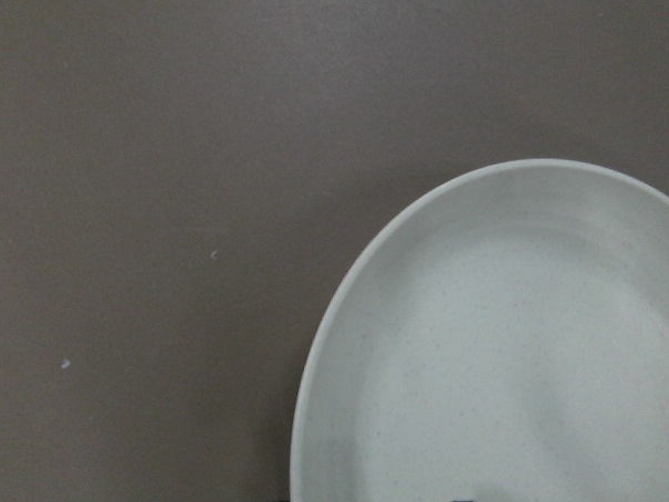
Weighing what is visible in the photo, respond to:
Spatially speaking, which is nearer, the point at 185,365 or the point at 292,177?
the point at 185,365

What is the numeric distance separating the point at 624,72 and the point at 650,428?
0.154 metres

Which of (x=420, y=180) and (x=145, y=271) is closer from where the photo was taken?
(x=145, y=271)

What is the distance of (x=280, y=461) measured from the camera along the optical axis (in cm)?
16.4

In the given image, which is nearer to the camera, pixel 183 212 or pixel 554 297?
pixel 183 212

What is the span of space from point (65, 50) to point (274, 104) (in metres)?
0.070

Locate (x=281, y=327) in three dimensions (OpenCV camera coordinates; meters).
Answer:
(-0.018, 0.026, 0.172)

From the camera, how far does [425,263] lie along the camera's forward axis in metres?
0.183

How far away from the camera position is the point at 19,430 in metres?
0.147

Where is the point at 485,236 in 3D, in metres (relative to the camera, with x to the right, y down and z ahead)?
(0.056, -0.006, 0.190)

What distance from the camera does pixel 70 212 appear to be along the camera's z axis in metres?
0.161

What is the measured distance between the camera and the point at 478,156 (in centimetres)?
20.4

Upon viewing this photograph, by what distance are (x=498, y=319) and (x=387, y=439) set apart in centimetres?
6.0

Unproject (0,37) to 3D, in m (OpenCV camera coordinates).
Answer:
(-0.107, -0.069, 0.164)

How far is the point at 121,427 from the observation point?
0.506ft

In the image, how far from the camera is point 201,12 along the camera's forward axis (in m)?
0.183

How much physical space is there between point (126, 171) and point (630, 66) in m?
0.222

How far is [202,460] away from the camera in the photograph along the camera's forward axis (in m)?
0.158

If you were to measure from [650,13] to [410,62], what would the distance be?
0.134 metres

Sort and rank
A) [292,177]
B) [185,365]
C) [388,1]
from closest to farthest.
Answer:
[185,365], [292,177], [388,1]

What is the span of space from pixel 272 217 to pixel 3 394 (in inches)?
3.76

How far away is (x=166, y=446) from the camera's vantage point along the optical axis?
6.16 inches

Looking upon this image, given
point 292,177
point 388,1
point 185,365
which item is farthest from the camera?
point 388,1
